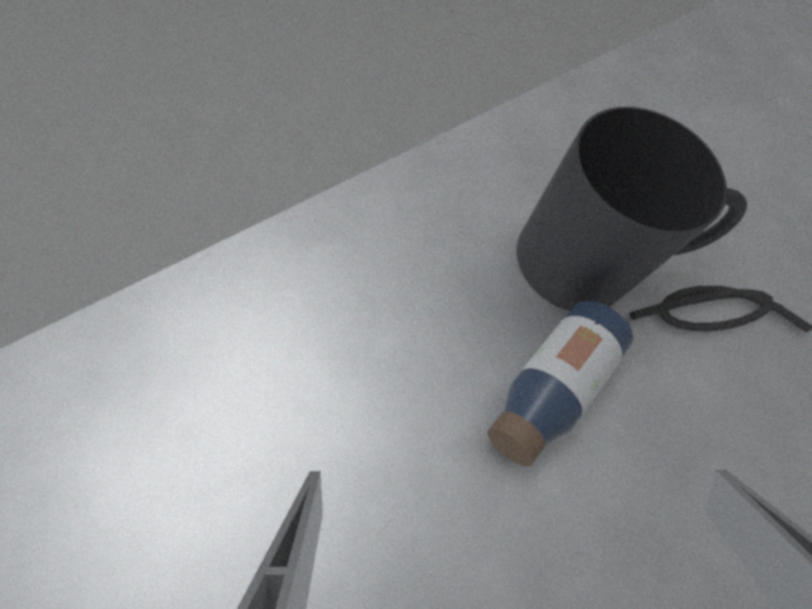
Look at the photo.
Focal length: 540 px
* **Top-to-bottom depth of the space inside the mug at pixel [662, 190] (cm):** 9.8
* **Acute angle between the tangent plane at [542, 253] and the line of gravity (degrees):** 1
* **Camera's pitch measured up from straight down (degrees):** 27
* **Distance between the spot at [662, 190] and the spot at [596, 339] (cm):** 11.4
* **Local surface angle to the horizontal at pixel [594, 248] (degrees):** 89
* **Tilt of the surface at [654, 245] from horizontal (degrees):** 89
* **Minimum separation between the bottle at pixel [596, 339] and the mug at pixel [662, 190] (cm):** 0.7
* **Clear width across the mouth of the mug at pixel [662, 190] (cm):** 8.6
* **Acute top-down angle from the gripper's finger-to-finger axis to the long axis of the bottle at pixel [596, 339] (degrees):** 49
